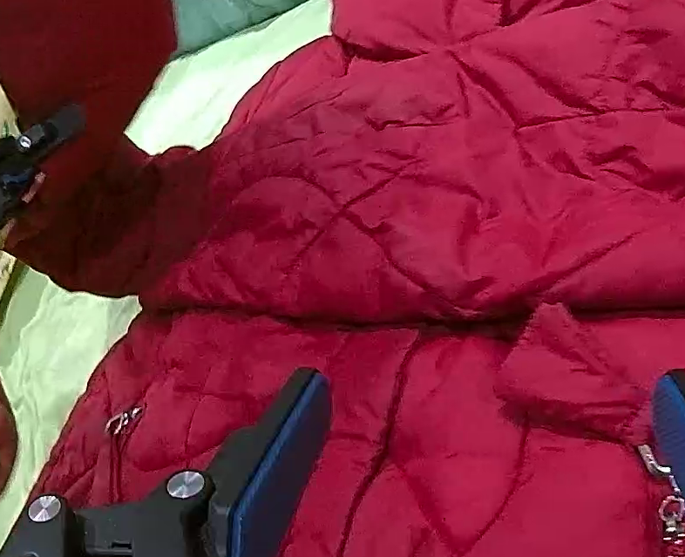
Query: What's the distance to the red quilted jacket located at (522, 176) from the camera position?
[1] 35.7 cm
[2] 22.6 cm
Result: 2
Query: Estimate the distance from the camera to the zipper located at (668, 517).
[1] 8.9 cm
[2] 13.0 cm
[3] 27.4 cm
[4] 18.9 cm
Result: 2
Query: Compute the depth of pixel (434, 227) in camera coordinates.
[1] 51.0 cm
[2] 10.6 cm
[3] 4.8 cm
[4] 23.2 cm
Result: 4
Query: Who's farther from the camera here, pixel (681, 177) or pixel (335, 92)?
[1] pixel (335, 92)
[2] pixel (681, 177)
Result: 1
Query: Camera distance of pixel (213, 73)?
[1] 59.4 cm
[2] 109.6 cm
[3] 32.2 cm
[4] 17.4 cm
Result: 1
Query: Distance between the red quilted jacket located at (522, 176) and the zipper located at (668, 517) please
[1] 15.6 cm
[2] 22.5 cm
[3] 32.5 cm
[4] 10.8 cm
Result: 1
